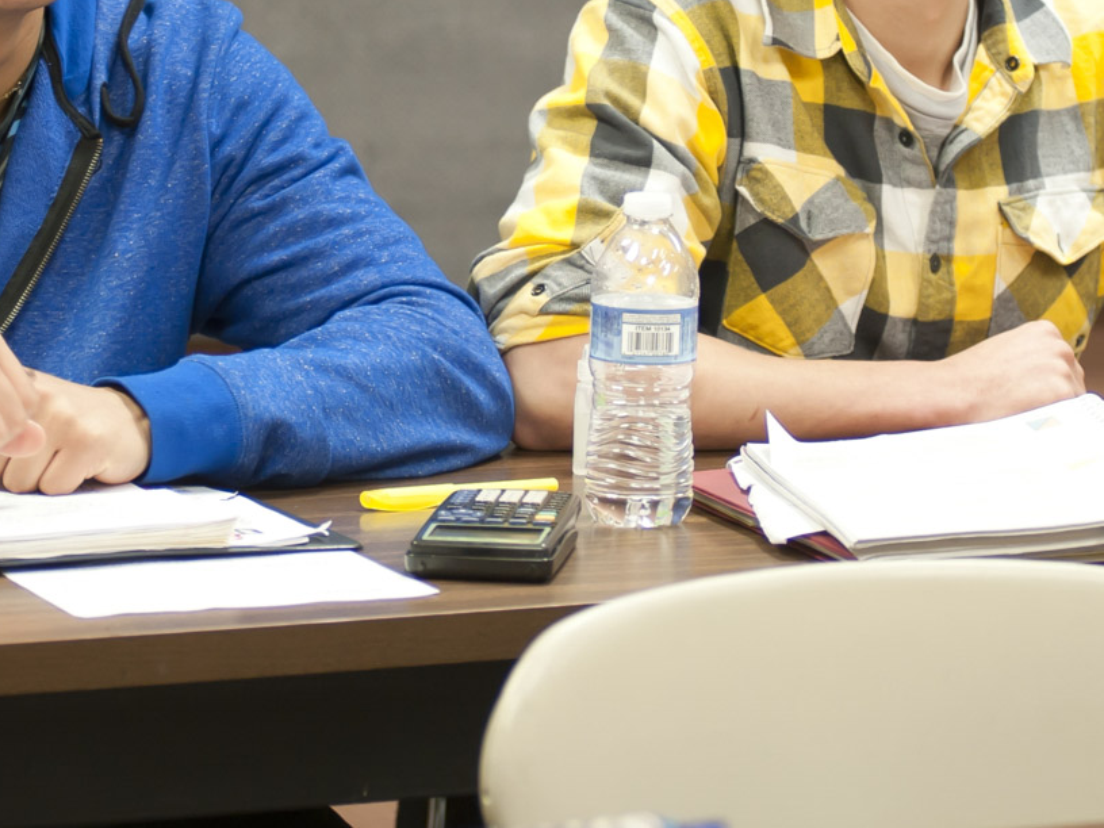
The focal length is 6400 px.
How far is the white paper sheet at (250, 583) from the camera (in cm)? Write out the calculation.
Edges: (39, 597), (406, 575)
Physical span ≈ 21.8 cm
Span in the image = √((406 - 39)² + (597 - 575)²) = 368 px
Distance = focal length × physical span / span in the image = 6400 × 21.8 / 368 = 379.1 cm
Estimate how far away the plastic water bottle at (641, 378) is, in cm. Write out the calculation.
Edges: (647, 189), (637, 527)
Physical span ≈ 21.1 cm
Span in the image = √((647 - 637)² + (527 - 189)²) = 338 px
Distance = focal length × physical span / span in the image = 6400 × 21.1 / 338 = 399.5 cm
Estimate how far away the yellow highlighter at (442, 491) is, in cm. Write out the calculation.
Edges: (359, 502), (558, 487)
Physical span ≈ 12.4 cm
Span in the image = √((558 - 359)² + (502 - 487)²) = 200 px
Distance = focal length × physical span / span in the image = 6400 × 12.4 / 200 = 396.8 cm
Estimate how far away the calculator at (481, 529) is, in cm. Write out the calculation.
Edges: (413, 539), (575, 544)
Physical span ≈ 9.8 cm
Span in the image = √((575 - 413)² + (544 - 539)²) = 162 px
Distance = focal length × physical span / span in the image = 6400 × 9.8 / 162 = 387.2 cm
